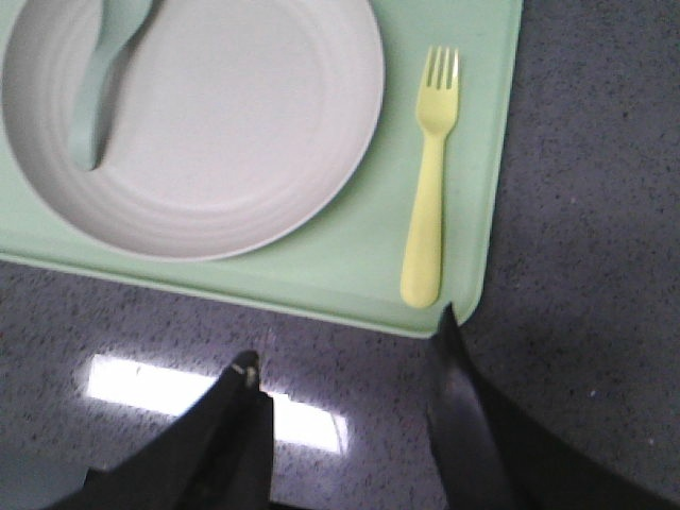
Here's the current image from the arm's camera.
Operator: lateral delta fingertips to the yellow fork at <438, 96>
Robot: 5.8 cm to the right or so.
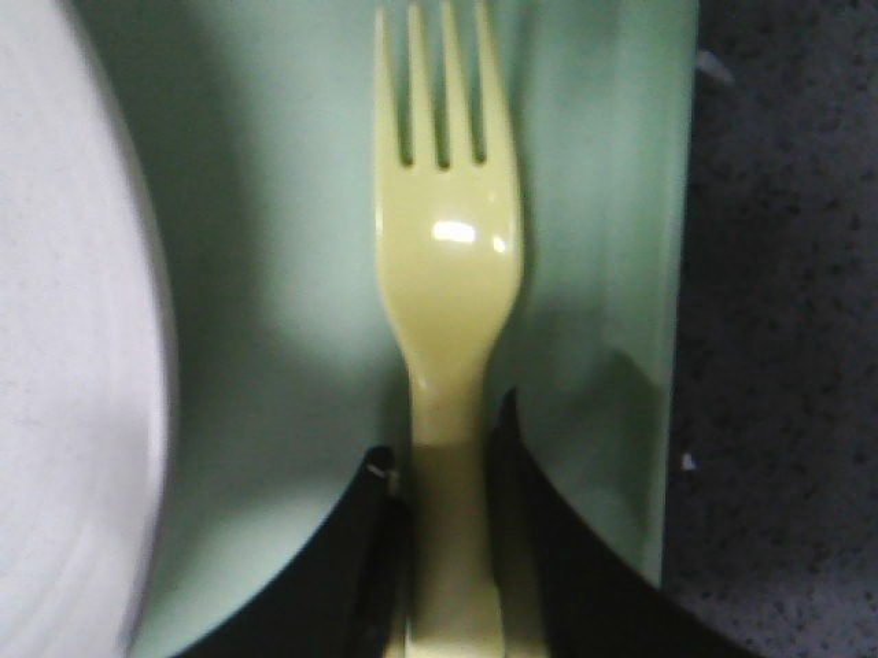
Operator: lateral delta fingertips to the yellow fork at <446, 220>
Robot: 0.1 cm to the left or so.
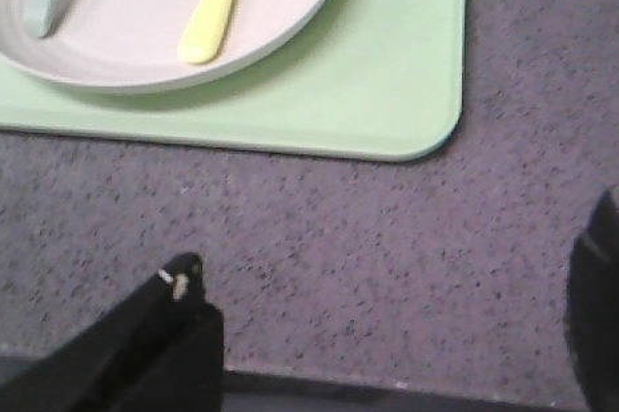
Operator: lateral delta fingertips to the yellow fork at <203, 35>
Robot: 10.4 cm to the left or so.
